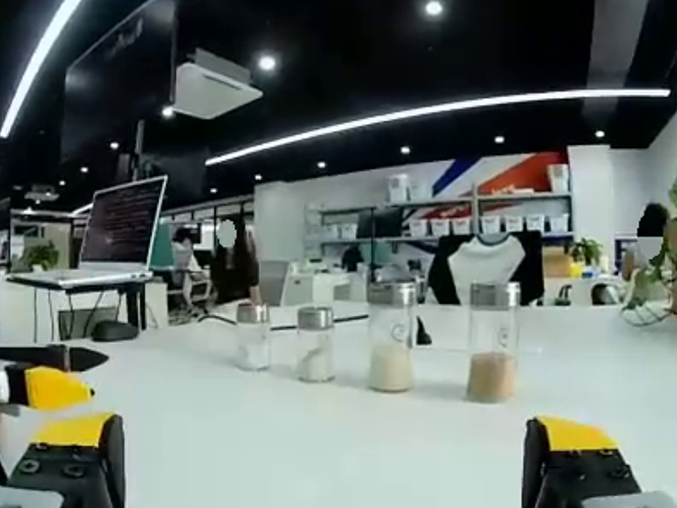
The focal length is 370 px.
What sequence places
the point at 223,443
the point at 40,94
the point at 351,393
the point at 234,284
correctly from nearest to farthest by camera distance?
the point at 223,443 < the point at 351,393 < the point at 234,284 < the point at 40,94

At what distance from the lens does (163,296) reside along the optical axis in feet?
7.03

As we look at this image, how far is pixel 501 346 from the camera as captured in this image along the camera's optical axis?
32.3 centimetres

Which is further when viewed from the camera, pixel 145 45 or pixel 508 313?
pixel 145 45

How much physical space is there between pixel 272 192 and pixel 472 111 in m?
3.41

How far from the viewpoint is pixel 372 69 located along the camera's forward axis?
11.611ft

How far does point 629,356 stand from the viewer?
39.4 cm

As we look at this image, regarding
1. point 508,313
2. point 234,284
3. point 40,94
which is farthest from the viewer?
point 40,94

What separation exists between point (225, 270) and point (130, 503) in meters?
2.29

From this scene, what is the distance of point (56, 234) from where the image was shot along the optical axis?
16.067 ft

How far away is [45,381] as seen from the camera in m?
0.16

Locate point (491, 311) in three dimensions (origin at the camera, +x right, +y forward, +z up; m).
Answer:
(0.148, 0.329, -0.056)

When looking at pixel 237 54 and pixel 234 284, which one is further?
pixel 237 54

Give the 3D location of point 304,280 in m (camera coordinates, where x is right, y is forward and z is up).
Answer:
(-0.329, 3.558, -0.262)

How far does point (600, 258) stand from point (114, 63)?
318.2cm

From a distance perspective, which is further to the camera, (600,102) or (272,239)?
(272,239)

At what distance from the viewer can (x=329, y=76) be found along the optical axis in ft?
12.13

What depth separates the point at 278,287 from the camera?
103.26 inches

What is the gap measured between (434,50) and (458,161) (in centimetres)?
240.1

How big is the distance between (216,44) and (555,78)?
11.734 feet

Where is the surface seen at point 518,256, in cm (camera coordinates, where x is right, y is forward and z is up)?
(61.2, 113.0, -0.7)

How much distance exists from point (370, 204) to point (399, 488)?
5633 millimetres

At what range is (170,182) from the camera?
1.94 meters
